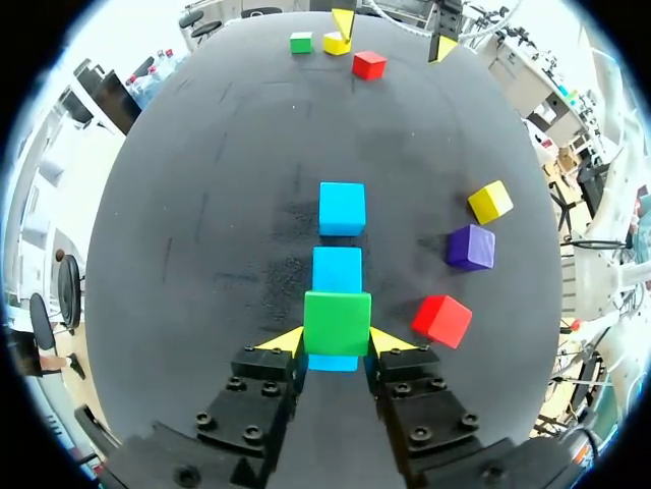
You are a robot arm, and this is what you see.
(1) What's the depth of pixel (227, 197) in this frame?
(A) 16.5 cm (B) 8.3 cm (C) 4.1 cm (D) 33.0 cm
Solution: (A) 16.5 cm
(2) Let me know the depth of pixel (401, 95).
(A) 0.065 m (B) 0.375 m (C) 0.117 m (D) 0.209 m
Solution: (D) 0.209 m
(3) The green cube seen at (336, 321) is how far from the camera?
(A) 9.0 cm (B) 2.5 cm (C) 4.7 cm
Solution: (A) 9.0 cm
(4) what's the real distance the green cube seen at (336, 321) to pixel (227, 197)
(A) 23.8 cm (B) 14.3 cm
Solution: (B) 14.3 cm
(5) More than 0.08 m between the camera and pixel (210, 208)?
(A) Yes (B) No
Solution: (A) Yes
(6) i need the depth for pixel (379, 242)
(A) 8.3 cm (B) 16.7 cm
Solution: (B) 16.7 cm
